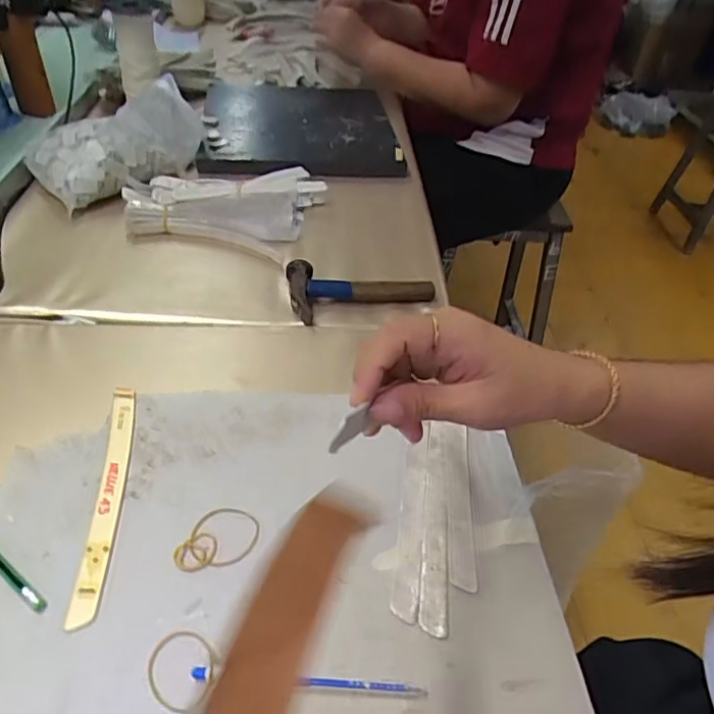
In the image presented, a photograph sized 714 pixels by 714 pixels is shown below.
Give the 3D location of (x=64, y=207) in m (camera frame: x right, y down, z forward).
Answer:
(-0.356, -0.182, 0.715)

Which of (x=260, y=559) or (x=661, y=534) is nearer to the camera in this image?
(x=661, y=534)

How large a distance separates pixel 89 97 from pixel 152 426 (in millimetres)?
785

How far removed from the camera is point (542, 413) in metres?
0.319

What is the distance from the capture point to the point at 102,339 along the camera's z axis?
56.4 centimetres

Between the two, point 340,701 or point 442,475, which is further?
point 442,475

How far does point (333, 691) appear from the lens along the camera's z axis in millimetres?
347

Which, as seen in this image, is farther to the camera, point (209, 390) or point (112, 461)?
point (209, 390)

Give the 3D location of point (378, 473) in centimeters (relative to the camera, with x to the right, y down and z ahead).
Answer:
(1.7, 9.1, 45.9)

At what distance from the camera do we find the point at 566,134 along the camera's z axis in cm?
110.5

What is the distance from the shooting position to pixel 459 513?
444 millimetres

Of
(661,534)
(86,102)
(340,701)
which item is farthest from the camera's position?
(86,102)

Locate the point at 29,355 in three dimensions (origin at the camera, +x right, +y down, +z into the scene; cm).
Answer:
(-29.8, -0.1, 53.4)

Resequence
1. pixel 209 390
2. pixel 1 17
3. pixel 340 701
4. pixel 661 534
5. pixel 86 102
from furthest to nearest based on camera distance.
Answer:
1. pixel 86 102
2. pixel 1 17
3. pixel 209 390
4. pixel 340 701
5. pixel 661 534

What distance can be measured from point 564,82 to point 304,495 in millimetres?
908

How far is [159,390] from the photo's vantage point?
515 mm

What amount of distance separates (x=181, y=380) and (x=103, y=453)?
3.60 inches

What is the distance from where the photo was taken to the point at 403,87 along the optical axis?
1030mm

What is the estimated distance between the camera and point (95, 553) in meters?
0.404

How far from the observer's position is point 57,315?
1.912 ft

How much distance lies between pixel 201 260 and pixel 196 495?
0.325 m

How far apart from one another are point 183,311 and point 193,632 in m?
0.331

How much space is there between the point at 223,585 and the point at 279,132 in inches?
26.80
